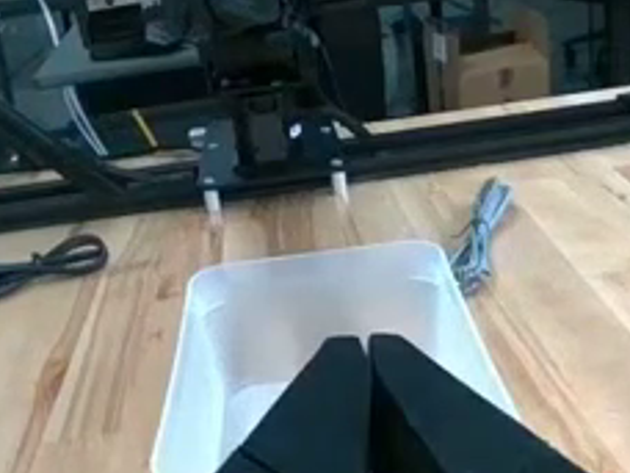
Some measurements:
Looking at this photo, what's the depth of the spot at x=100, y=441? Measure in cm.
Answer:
approx. 44.3 centimeters
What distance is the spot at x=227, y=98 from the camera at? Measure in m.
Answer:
approx. 0.741 meters
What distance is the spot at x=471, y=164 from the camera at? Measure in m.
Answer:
approx. 0.755 meters
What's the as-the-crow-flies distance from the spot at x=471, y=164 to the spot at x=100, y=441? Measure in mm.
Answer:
approx. 424 millimeters
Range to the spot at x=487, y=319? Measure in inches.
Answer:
approx. 20.1 inches
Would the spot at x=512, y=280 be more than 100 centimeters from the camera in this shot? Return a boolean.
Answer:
false
